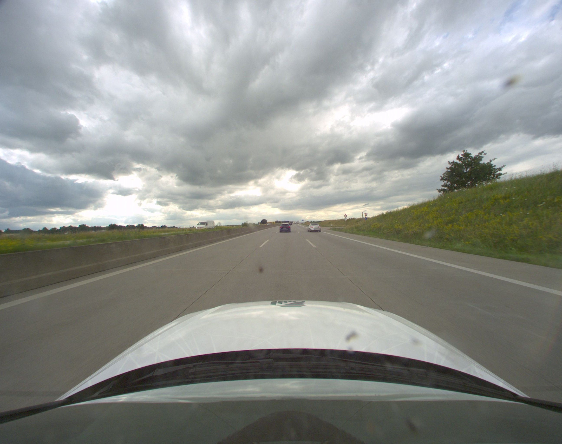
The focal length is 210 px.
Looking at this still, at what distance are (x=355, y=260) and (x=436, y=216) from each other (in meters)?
17.7

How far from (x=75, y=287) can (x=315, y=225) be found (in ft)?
91.9

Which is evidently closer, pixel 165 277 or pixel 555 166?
pixel 165 277

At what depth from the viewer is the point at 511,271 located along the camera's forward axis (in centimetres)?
614

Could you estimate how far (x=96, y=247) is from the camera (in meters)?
6.97

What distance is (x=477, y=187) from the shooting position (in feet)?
73.9

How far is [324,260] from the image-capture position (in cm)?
857

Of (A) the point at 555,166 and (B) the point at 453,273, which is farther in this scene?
(A) the point at 555,166

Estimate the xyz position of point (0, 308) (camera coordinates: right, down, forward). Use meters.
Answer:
(-5.39, 1.63, 3.97)

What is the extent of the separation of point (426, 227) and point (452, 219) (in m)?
1.97

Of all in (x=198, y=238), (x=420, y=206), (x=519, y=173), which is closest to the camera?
(x=198, y=238)

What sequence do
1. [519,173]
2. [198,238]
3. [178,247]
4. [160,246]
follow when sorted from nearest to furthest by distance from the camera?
[160,246], [178,247], [198,238], [519,173]

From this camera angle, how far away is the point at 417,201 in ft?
98.2

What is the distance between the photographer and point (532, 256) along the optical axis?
27.1 feet

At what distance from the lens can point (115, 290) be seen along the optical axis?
4924 millimetres

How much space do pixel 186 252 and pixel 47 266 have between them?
6.11m

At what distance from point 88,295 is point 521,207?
22.8 metres

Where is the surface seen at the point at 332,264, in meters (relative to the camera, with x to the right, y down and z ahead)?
(1.73, 1.57, 7.71)

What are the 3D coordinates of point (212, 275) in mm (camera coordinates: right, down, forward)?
(-2177, 1611, 6330)

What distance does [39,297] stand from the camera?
4510mm

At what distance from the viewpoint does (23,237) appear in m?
5.56

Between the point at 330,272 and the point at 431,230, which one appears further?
the point at 431,230

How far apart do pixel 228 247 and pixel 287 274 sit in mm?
7900
